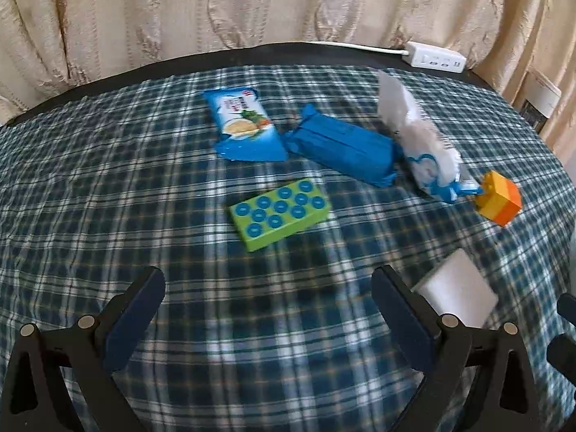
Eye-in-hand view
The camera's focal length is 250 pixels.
<question>Suppose the camera were aimed squarely at the light blue packet at (250, 137). Which way, left or right, should it pan to center the white power strip?</question>
<answer>Right</answer>
<question>With image x growing to the right, if the target is the white power strip and the gripper is at the light blue packet at (250, 137), is the error (target x minus gripper x) positive or negative?</question>
<answer>Positive</answer>
